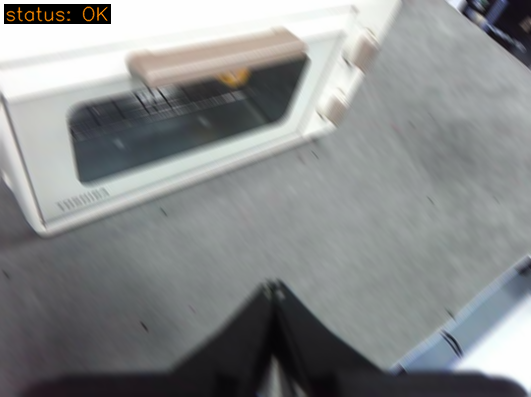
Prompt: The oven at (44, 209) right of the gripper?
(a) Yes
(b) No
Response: (b) No

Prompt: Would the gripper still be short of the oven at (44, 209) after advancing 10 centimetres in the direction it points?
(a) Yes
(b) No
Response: (a) Yes

